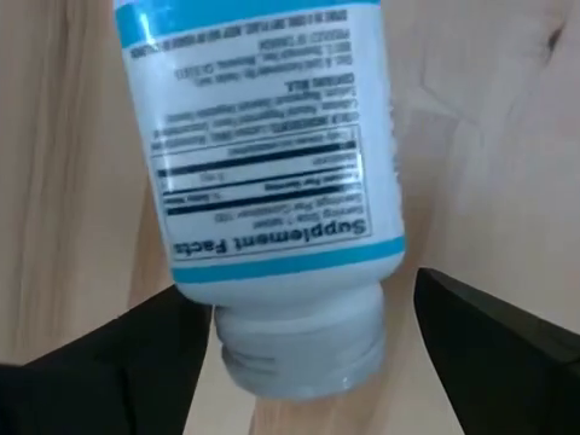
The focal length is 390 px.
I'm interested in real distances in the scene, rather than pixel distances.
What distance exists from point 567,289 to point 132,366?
0.407 feet

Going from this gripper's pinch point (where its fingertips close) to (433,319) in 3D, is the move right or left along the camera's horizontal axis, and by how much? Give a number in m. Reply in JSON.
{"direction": "right", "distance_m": 0.027}

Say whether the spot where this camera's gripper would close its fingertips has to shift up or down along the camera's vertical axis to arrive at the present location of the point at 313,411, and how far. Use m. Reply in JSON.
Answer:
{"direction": "down", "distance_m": 0.043}

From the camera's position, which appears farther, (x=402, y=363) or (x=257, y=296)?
(x=402, y=363)

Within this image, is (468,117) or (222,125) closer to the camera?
(222,125)

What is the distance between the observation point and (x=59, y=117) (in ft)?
0.334

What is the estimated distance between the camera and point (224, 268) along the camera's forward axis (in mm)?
71

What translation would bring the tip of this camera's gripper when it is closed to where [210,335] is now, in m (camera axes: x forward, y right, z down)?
(0.007, -0.031, 0.016)

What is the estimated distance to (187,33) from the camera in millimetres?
63

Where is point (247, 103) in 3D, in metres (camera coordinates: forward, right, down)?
(0.065, -0.007, -0.019)

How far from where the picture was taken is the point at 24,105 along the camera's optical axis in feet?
0.331

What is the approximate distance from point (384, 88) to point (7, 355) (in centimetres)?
13.0

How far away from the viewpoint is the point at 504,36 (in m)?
0.103

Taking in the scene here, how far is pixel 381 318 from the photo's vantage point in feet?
0.267

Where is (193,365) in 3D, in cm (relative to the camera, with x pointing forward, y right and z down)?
(8.7, -2.2, 3.3)

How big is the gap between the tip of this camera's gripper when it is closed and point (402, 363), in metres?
0.040

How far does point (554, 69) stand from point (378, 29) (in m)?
0.067

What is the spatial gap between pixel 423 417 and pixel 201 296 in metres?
0.094

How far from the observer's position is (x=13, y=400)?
36 millimetres

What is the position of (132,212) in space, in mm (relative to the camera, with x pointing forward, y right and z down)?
(108, -44, -2)

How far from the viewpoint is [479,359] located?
77 millimetres

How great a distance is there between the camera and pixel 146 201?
108 millimetres

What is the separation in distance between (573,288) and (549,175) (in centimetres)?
3.6

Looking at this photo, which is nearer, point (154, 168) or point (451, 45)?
point (154, 168)

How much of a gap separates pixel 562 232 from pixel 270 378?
9.6cm
